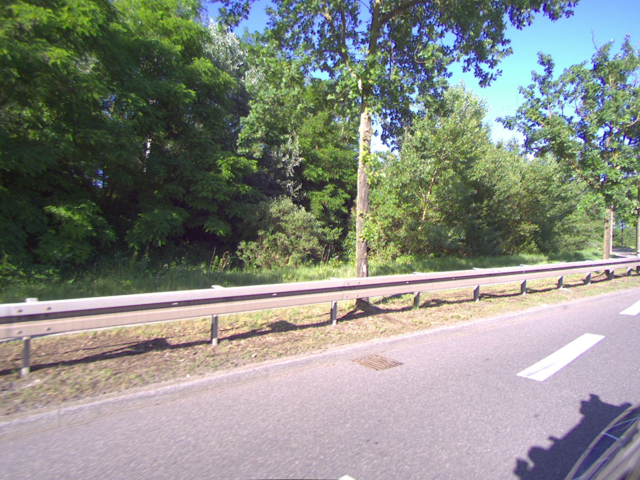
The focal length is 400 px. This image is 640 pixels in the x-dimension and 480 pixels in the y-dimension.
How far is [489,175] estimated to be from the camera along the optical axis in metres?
18.3

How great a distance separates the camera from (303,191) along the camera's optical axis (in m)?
17.2

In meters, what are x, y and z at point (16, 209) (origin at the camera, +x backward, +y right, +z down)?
(-9.84, -7.91, -0.75)

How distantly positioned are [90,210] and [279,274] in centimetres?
624

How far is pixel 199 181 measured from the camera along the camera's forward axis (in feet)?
41.5

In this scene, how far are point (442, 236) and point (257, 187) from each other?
27.9ft

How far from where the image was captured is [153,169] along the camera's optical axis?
11885mm

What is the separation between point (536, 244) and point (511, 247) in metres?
1.55

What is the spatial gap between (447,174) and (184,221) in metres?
12.4

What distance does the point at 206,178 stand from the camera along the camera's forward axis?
12.6 metres

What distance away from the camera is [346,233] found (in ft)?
67.3

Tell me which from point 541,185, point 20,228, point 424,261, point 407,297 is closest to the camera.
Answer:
point 407,297

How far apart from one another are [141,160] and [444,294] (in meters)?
9.57

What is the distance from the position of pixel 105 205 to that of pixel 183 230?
3.29 m

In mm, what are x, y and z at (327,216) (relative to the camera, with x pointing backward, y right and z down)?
(-18135, 332, -1051)

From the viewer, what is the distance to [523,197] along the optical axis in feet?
69.6

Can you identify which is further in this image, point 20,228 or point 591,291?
point 591,291

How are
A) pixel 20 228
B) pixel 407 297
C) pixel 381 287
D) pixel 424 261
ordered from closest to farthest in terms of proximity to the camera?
pixel 381 287
pixel 407 297
pixel 20 228
pixel 424 261

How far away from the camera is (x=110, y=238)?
1336cm

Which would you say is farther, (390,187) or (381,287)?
(390,187)

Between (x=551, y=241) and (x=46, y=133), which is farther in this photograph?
(x=551, y=241)

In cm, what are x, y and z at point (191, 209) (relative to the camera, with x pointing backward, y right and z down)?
(-1436, -475, -108)

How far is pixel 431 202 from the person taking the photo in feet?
65.9
